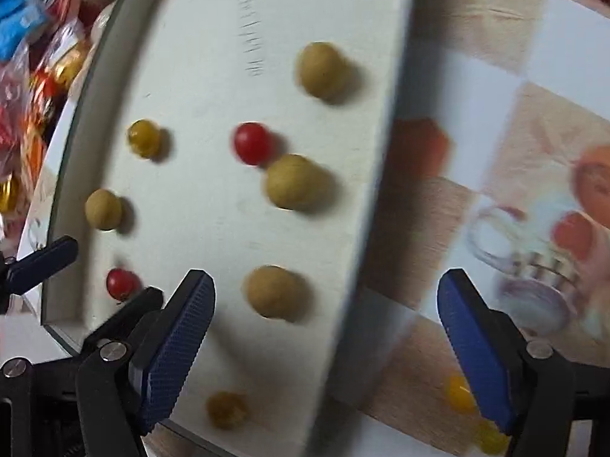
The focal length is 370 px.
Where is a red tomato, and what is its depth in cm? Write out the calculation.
Location: (251, 139)
Opposite edges: (252, 123), (252, 165)
Apparent size = 165 − 123 = 42 px
Actual size ≈ 2.1 cm
Depth = focal length × actual size / apparent size = 370 × 2.1 / 42 = 18.5 cm
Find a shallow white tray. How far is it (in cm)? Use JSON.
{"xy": [207, 30], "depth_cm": 22.3}
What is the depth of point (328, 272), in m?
0.177
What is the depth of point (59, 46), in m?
0.478
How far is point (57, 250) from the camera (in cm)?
17.9
